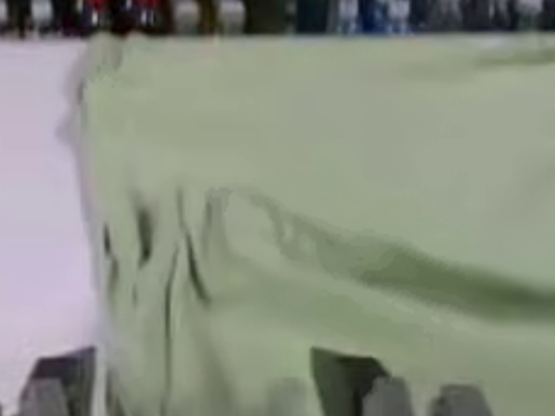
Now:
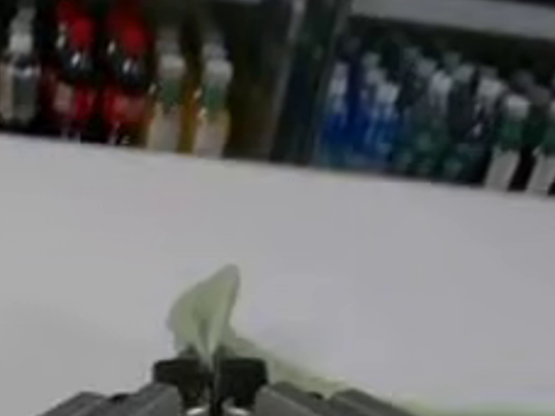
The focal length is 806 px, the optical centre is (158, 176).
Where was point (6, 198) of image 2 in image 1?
[16, 87]
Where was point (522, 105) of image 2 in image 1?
[536, 2]
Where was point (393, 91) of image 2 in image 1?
[404, 5]
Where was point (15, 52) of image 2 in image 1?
[38, 19]
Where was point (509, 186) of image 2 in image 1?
hidden
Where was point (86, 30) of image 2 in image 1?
out of view
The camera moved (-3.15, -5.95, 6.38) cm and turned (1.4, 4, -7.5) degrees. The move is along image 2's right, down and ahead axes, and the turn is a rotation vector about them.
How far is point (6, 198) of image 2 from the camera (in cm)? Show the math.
Match in image 1: (16, 87)
Lens distortion: small
Without the rotation = (16, 87) rotated by (-1.4, -4, 7.5) degrees = (-30, 84)
Disparity in y = 84 - 198 = -114 px
Pixels from centre = 84 - 176 = -92 px
Depth = (focal length * move down - pixels from centre * move ahead) / disparity = (806 * (-5.95) - (-92) * 6.38) / (-114) = (-4795.7 - (-586.96)) / (-114) = -4208.74 / (-114) = 36.9 cm
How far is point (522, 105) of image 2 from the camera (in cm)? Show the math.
Match in image 1: (536, 2)
Lens distortion: small
Without the rotation = (536, 2) rotated by (-1.4, -4, 7.5) degrees = (485, 73)
Disparity in x = 485 - 522 = -37 px
Pixels from centre = 485 - 158 = 327 px
Depth = (focal length * move right - pixels from centre * move ahead) / disparity = (806 * (-3.15) - 327 * 6.38) / (-37) = (-2538.9 - 2086.26) / (-37) = -4625.16 / (-37) = 125.0 cm
